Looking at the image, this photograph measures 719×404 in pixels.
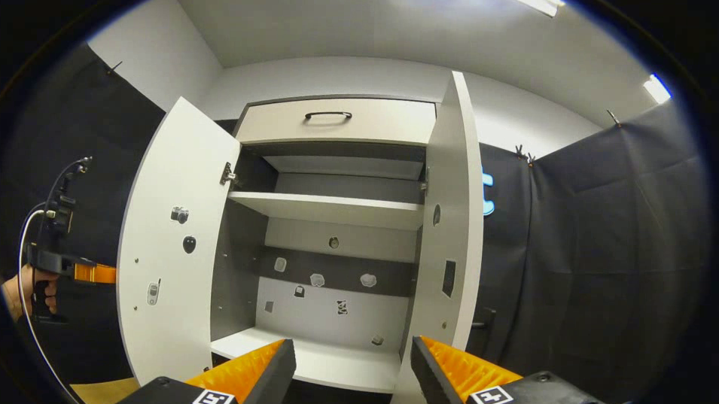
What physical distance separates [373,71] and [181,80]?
690 mm

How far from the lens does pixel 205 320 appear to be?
0.573 feet

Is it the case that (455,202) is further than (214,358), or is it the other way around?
(214,358)

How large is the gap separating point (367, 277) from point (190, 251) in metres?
0.214

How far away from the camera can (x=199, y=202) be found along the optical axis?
18.0 centimetres

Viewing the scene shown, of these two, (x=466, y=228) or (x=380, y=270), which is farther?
(x=380, y=270)

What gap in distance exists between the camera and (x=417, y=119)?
0.748ft

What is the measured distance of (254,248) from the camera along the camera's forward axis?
29.1cm

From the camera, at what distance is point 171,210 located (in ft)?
0.478

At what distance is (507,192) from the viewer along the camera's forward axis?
45.5 centimetres

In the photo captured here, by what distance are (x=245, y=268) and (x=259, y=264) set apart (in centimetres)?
3.9

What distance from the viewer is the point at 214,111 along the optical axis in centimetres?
68.1

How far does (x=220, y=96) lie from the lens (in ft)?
2.333

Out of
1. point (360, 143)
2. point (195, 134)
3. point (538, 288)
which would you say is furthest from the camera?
point (538, 288)

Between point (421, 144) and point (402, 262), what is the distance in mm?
171

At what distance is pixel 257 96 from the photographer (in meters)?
0.694

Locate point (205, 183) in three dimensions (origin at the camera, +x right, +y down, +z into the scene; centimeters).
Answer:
(-13.8, -2.3, 18.8)

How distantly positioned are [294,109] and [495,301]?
473 mm

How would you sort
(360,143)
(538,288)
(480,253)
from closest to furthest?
(480,253) < (360,143) < (538,288)

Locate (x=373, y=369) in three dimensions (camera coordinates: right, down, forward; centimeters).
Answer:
(1.7, 19.3, 19.1)

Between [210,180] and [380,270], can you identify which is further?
[380,270]

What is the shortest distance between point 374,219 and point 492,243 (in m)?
0.286

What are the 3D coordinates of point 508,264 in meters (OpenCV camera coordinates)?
(0.293, 0.127, 0.392)
